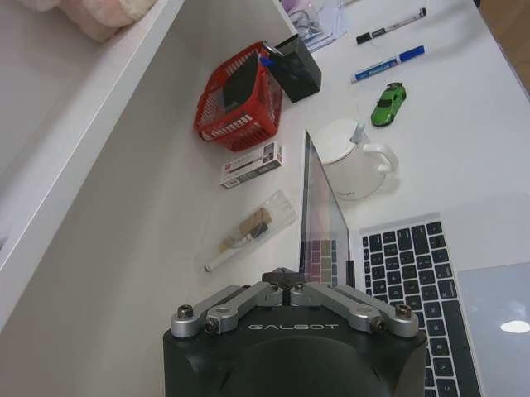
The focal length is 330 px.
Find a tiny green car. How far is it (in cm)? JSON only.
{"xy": [387, 103], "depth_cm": 54.5}
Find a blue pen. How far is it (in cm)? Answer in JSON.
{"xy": [387, 64], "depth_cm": 62.3}
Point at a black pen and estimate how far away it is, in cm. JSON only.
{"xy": [390, 25], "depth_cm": 69.9}
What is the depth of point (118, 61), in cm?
35.7
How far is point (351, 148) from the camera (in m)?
0.435
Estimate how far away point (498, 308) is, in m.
0.316
